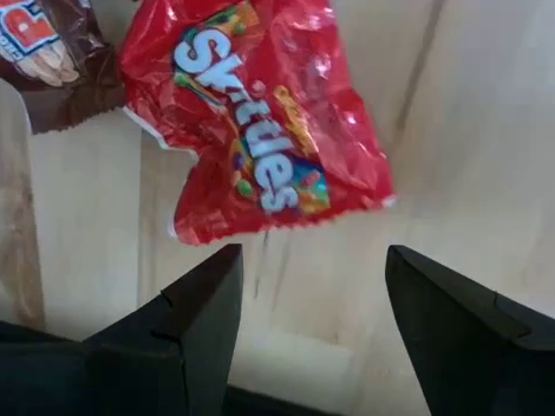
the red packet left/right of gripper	left
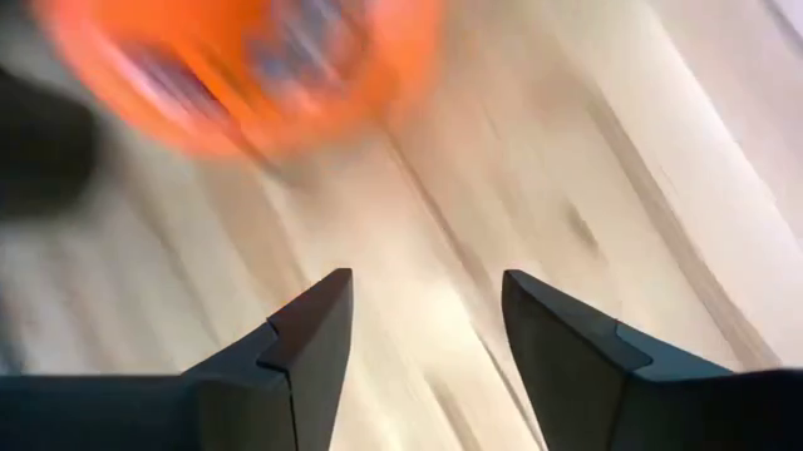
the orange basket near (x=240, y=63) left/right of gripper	left
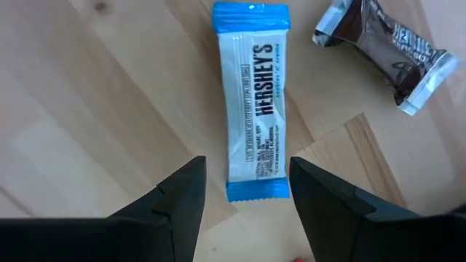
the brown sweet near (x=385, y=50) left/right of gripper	right
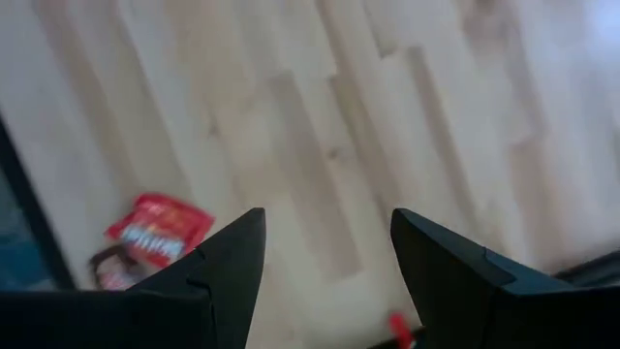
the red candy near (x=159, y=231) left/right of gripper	left
